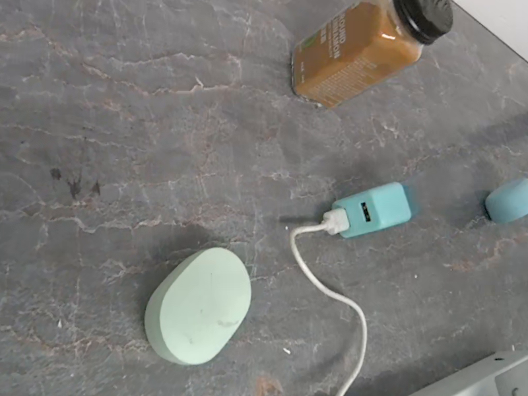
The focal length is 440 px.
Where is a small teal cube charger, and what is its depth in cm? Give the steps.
Position in the image: (370, 209)
Endpoints: (347, 218), (408, 199)
Size in the image = √((408 - 347)² + (218 - 199)²) = 64 px
Actual size ≈ 4.3 cm
Distance = focal length · actual size / size in the image = 440 · 4.3 / 64 = 29.6 cm
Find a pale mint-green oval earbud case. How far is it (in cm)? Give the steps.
Position in the image: (196, 307)
Endpoints: (158, 354), (240, 259)
Size in the image = √((240 - 158)² + (354 - 259)²) = 125 px
Actual size ≈ 6.0 cm
Distance = focal length · actual size / size in the image = 440 · 6.0 / 125 = 21.1 cm
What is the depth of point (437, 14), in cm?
26.6
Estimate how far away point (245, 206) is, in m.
0.28
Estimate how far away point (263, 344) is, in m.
0.26
